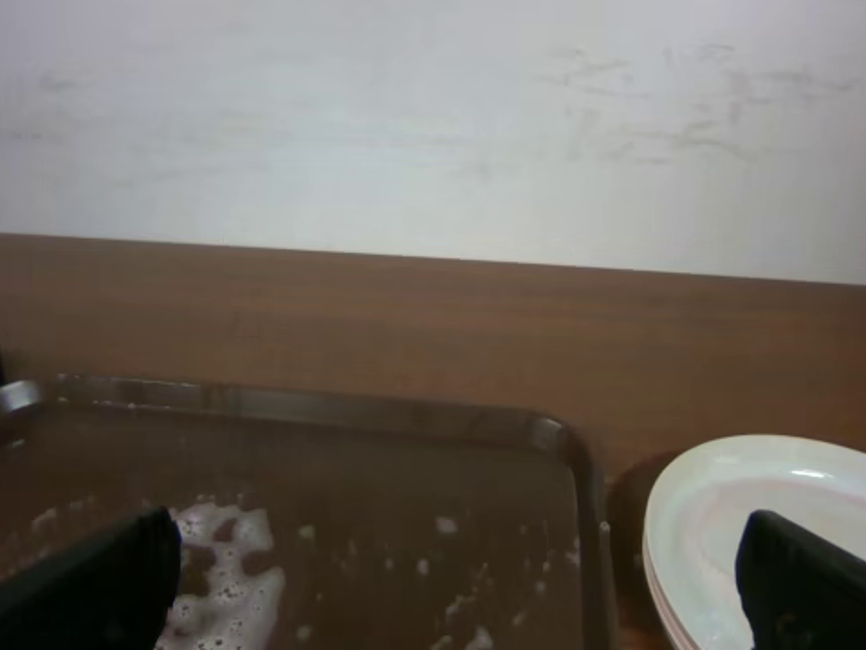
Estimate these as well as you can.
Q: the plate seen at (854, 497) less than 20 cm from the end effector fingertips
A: nope
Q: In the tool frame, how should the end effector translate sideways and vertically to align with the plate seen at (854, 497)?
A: right: 21.9 cm, down: 14.9 cm
